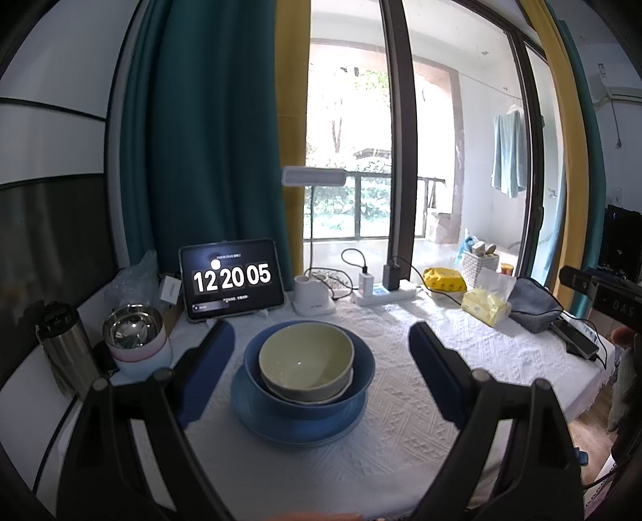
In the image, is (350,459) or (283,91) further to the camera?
(283,91)

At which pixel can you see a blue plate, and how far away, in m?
(261, 417), 0.279 m

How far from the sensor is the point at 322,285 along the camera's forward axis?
621 millimetres

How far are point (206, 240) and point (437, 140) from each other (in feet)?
7.812

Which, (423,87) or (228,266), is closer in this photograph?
(228,266)

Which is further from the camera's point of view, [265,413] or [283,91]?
[283,91]

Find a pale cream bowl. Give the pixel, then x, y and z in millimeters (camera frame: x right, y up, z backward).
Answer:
(306,355), at (-18, -134, -322)

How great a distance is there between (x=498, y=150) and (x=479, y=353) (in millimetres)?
2019

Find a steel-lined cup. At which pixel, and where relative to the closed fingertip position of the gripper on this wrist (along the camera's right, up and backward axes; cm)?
(135,339), offset (-30.5, -9.9, -17.7)

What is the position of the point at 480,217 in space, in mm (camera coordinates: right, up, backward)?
(1768, 458, -2266)

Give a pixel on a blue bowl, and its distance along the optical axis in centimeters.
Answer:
(363, 371), 29.0 centimeters

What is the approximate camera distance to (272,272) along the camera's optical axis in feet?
2.007

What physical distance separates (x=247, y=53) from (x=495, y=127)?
2.149 m

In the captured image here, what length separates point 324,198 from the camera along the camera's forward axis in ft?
7.122

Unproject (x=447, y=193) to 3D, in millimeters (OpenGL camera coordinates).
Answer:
(1336, 676, -2257)

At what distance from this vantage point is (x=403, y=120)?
669mm

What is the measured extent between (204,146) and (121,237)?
30.5 cm

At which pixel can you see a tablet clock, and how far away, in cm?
(231, 278), 56.4 cm

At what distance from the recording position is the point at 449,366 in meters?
0.077

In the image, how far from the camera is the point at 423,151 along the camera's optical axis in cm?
210.8

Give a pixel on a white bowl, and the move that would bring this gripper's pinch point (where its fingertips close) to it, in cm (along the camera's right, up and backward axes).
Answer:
(313, 395), offset (-0.6, -11.4, -10.8)

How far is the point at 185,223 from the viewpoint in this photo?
1.824 ft

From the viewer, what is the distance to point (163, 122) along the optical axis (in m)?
0.449
